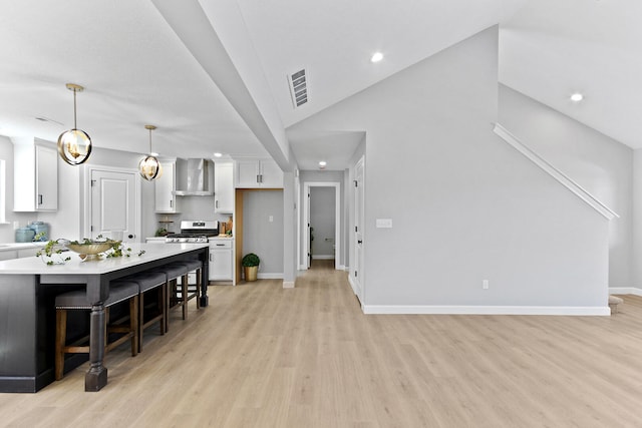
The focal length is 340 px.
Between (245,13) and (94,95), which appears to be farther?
(94,95)

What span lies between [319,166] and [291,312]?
3863mm

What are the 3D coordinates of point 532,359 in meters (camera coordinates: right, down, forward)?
(1.91, 1.31, 3.04)

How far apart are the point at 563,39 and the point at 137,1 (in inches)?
194

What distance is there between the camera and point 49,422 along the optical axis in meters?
2.08

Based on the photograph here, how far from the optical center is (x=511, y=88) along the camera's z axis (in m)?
5.86

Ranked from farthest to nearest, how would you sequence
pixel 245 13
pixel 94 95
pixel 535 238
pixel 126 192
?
pixel 126 192
pixel 535 238
pixel 94 95
pixel 245 13

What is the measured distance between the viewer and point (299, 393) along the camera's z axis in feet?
7.96

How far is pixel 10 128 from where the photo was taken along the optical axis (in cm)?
427

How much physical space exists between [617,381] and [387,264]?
95.6 inches

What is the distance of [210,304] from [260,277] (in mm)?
1970

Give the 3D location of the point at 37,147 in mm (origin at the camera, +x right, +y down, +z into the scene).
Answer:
(-4100, -958, 4879)

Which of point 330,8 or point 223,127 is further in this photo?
point 223,127

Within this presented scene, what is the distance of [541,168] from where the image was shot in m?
4.47

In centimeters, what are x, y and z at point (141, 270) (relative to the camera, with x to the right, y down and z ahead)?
(-172, 54, 323)

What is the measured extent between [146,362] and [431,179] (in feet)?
12.5

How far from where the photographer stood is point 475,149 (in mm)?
4508

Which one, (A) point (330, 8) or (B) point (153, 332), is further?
(B) point (153, 332)

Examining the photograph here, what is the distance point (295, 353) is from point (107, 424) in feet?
5.00

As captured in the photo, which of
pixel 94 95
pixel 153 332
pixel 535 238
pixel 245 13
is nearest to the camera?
pixel 245 13

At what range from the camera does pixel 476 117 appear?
177 inches

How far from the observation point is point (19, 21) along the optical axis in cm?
193

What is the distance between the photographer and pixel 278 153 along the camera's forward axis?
4.54 meters
